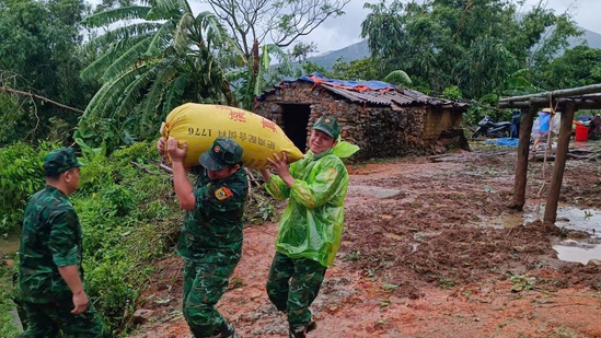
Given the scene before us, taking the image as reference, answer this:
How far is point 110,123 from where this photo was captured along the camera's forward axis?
12.1 meters

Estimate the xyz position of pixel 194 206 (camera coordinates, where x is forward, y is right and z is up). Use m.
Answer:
(2.63, -0.62, -0.22)

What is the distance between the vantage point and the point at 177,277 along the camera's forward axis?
5.16m

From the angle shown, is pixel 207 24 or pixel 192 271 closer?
pixel 192 271

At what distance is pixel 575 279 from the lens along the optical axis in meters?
4.44

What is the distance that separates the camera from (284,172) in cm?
275

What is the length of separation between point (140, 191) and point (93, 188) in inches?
63.4

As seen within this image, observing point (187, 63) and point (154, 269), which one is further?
point (187, 63)

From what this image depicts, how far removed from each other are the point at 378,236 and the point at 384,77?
2039 centimetres

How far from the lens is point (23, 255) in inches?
98.8

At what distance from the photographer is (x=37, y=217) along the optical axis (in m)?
2.44

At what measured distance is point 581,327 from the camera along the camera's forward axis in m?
3.43

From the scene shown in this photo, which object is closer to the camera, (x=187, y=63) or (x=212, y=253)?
(x=212, y=253)

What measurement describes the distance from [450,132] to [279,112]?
7.86 m

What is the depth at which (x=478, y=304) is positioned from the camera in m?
4.03

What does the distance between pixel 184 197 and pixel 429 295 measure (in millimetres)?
2807

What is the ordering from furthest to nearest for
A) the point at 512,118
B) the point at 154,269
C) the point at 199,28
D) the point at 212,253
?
the point at 512,118 > the point at 199,28 > the point at 154,269 > the point at 212,253

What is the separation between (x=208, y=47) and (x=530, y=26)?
26.2 m

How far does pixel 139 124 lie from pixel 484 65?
19.3m

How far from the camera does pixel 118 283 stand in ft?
16.0

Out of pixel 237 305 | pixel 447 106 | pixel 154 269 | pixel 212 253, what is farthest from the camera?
pixel 447 106

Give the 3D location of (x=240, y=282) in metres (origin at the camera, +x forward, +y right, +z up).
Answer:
(4.90, -0.66, -1.25)

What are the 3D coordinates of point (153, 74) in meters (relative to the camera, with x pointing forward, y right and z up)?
(11.55, -3.76, 2.41)
